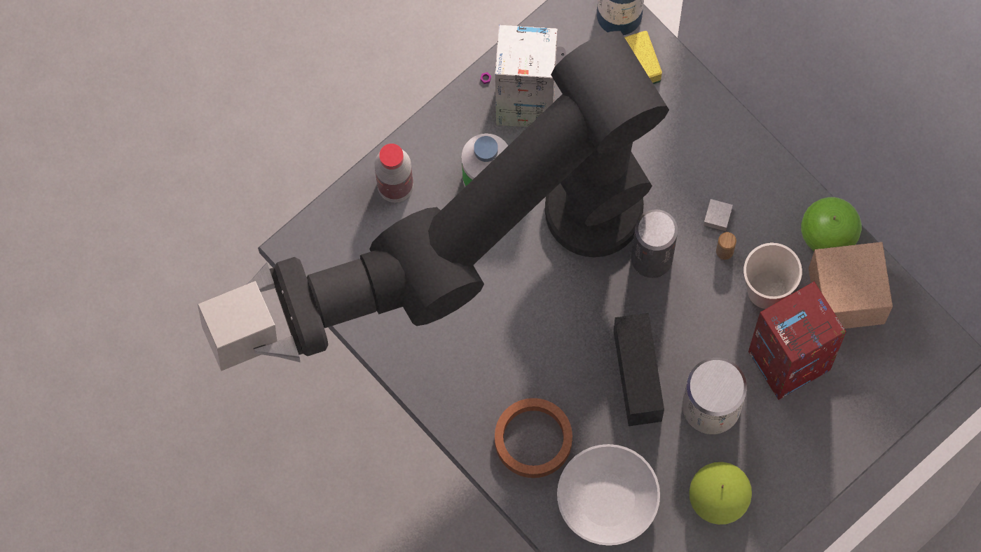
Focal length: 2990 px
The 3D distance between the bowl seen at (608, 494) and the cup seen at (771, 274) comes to 0.4 m.
